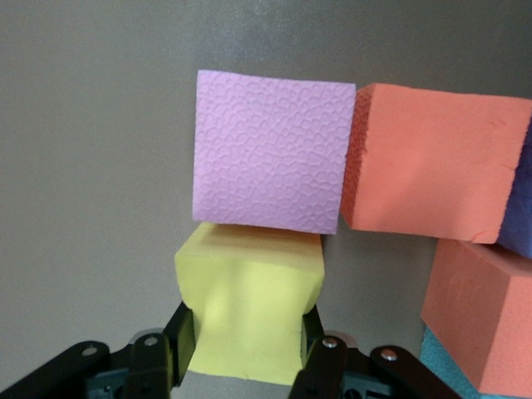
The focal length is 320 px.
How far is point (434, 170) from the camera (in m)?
0.128
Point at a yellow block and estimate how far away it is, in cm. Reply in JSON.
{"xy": [250, 282], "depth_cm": 13.2}
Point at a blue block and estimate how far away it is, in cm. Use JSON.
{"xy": [435, 357], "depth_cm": 19.6}
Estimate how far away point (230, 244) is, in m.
0.143
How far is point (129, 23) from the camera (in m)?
0.174
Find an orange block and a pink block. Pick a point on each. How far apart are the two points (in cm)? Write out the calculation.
Orange block: at (433, 155), depth: about 12.7 cm
Pink block: at (272, 136), depth: about 12.5 cm
Gap across the image: about 6.4 cm
Depth gap = 12.7 - 12.5 = 0.2 cm
Total distance = sqrt(gap across the image^2 + depth gap^2) = sqrt(6.4^2 + 0.2^2) = 6.4 cm
